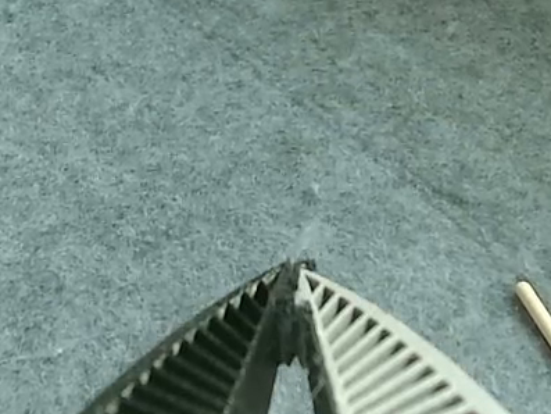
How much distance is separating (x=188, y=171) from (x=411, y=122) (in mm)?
97

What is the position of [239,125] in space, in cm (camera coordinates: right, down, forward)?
(-1.5, -3.5, 26.8)

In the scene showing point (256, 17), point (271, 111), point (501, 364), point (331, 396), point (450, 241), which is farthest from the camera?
point (256, 17)

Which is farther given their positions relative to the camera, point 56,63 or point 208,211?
point 56,63

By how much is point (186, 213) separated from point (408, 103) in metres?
0.107

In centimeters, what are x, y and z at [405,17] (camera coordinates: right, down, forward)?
(6.2, -9.1, 29.5)

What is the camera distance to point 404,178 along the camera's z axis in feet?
0.829

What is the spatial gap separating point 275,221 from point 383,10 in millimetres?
124

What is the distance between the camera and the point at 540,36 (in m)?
0.286

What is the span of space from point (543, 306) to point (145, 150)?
167 millimetres

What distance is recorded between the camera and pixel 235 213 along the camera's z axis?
248 mm

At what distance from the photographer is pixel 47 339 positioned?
0.227 meters

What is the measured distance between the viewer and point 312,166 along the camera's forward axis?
0.257 m

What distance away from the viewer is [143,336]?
0.227 metres

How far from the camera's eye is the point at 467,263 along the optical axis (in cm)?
23.4

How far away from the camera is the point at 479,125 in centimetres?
26.3

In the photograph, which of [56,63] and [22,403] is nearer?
[22,403]

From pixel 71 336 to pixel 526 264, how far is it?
0.551 feet

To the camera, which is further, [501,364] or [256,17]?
[256,17]

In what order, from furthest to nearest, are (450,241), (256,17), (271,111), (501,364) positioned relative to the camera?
(256,17), (271,111), (450,241), (501,364)

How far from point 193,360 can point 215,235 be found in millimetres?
140

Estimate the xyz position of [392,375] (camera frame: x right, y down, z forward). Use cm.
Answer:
(1.8, 2.6, 9.9)

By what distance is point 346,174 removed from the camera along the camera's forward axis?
0.255 meters
